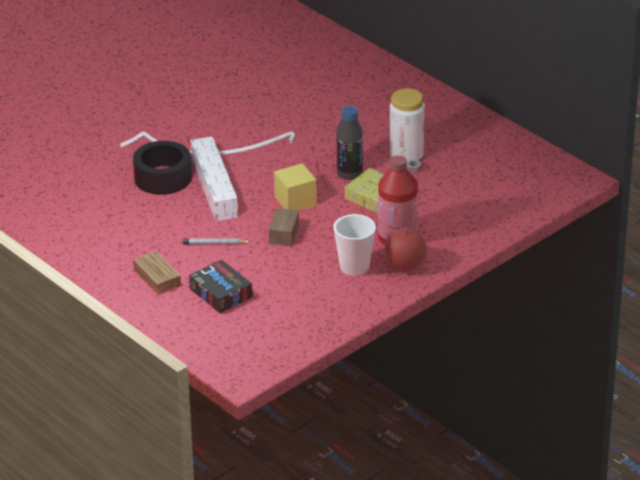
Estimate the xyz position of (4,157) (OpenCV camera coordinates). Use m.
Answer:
(-0.583, -0.152, 4.455)

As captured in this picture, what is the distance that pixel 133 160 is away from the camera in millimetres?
4359

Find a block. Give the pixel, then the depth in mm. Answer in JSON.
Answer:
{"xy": [295, 187], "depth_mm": 4278}

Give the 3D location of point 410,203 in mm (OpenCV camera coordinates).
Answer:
(156, -63, 4169)

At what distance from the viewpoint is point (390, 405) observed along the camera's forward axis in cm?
519.4

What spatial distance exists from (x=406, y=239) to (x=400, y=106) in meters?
0.328

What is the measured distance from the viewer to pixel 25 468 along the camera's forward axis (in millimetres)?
4291

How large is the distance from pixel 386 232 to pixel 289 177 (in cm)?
21.7

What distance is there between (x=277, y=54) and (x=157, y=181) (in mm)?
516

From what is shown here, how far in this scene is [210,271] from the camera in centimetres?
411.7

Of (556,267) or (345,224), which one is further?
(556,267)

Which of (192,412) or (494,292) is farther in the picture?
(192,412)

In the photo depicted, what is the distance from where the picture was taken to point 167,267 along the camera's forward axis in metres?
4.140

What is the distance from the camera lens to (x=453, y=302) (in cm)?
492.1

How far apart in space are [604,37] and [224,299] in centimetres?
82.2

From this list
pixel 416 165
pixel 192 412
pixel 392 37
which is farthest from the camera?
pixel 192 412

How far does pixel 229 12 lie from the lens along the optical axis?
15.943ft

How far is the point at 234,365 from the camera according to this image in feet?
13.009
